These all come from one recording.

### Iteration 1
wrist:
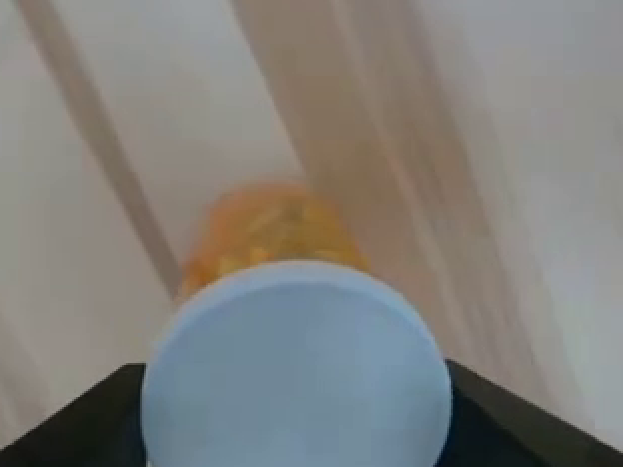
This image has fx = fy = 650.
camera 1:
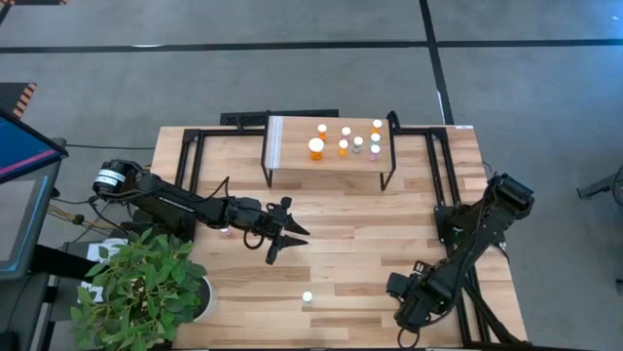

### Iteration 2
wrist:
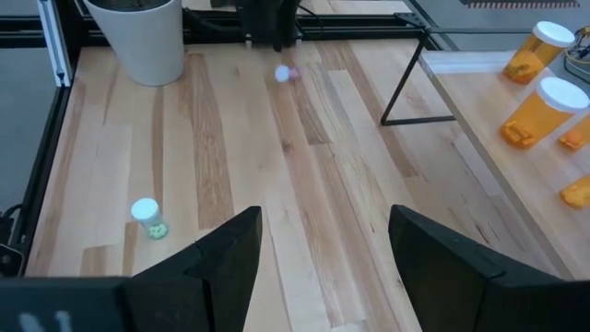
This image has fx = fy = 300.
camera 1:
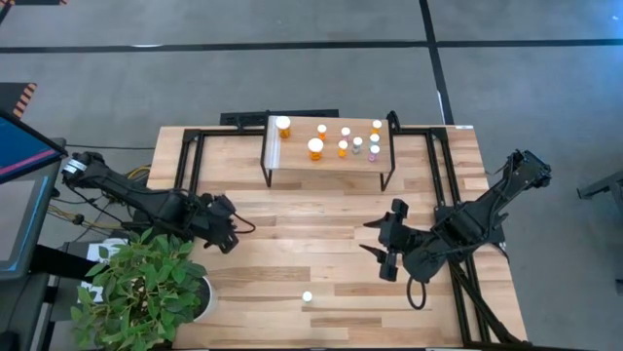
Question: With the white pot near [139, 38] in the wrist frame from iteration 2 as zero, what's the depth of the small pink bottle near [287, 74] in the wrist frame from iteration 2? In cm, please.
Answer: Something like 14.4 cm.

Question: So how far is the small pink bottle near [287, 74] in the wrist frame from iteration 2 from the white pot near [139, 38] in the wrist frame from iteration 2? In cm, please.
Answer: The distance is about 25.3 cm.

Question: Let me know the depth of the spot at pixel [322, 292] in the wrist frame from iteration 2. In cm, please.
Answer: That's 35.4 cm.

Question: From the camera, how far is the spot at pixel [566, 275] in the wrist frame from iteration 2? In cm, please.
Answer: Estimated at 25.6 cm.

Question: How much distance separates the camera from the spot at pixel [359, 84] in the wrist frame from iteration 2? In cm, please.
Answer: Depth: 59.0 cm.

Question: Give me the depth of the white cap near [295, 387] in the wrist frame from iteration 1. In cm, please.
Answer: Estimated at 9.2 cm.

